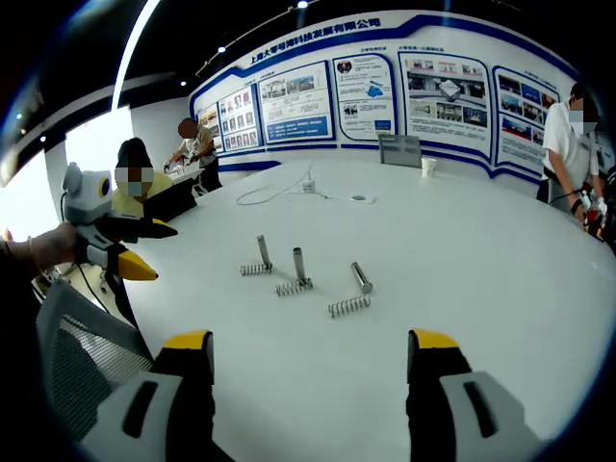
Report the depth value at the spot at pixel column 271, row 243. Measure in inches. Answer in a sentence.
The z-distance from the camera to the spot at pixel column 271, row 243 is 15.8 inches.
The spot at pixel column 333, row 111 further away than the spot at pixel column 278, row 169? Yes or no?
Yes
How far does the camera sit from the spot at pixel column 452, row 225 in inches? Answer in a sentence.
The camera is separated from the spot at pixel column 452, row 225 by 15.4 inches.
